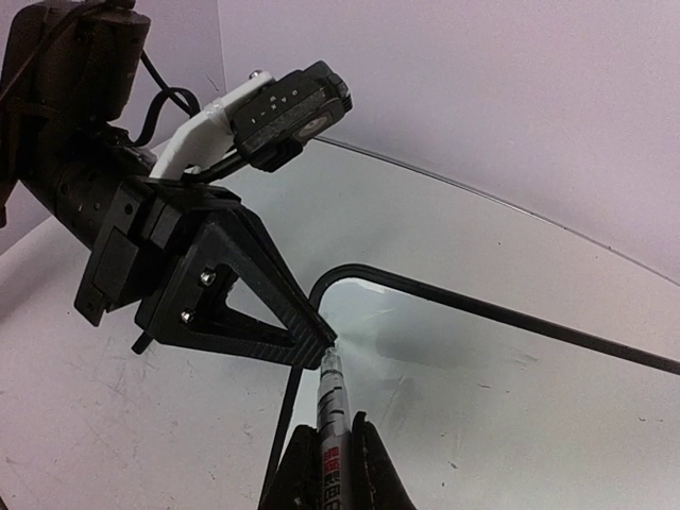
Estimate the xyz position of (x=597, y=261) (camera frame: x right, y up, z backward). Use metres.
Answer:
(0.392, -0.008, -0.445)

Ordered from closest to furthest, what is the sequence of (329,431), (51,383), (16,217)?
(329,431), (51,383), (16,217)

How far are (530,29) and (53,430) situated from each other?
74.5 centimetres

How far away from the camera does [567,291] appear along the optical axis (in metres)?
0.405

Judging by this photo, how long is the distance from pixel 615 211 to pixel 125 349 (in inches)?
27.54

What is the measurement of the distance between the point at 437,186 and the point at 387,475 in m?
0.540

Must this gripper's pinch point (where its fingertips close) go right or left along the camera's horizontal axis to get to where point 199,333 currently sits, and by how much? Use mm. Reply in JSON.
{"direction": "left", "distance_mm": 61}

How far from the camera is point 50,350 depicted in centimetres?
32.6

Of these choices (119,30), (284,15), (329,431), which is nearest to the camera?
(329,431)

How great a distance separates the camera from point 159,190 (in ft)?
0.420

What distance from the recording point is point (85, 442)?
26.0cm

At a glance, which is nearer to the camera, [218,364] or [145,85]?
[218,364]

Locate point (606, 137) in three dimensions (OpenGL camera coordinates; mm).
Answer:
(397, 173, -410)

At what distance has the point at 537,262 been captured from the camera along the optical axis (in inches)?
17.41

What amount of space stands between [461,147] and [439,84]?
0.111 m

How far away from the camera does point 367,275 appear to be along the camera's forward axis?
16.2 centimetres

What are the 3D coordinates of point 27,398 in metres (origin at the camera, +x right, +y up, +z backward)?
(-0.331, -0.154, -0.279)

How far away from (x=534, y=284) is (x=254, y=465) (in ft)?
1.249

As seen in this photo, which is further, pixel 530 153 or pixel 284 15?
pixel 284 15

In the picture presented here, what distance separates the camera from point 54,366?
31.2 centimetres

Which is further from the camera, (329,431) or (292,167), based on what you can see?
(292,167)

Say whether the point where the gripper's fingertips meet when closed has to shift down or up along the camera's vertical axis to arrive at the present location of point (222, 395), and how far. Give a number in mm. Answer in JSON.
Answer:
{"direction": "down", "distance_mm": 77}

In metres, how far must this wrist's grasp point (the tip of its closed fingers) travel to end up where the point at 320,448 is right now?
0.016

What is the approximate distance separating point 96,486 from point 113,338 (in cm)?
16.4

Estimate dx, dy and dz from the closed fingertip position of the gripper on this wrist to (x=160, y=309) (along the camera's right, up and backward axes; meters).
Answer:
(-0.077, 0.028, -0.053)

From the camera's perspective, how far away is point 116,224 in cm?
12.1

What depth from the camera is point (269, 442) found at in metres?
0.281
